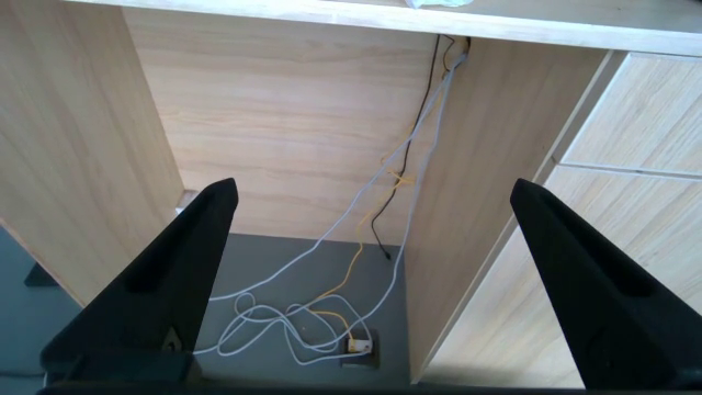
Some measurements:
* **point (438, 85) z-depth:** 82.0 centimetres
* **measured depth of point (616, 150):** 38.5 centimetres
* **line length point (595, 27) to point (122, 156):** 86.5 centimetres
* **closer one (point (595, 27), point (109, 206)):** point (595, 27)
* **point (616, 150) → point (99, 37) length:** 87.8 centimetres
